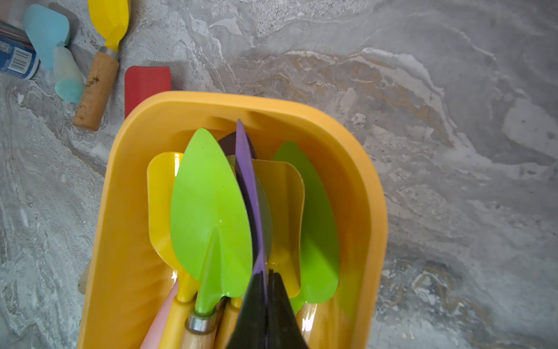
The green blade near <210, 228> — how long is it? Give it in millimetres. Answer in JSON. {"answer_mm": 95}
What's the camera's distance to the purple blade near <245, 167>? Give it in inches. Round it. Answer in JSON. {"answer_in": 4}
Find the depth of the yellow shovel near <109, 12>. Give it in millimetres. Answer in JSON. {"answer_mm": 223}
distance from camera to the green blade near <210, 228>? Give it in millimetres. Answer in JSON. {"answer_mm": 118}
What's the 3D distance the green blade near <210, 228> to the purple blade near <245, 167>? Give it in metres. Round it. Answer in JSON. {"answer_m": 0.04}
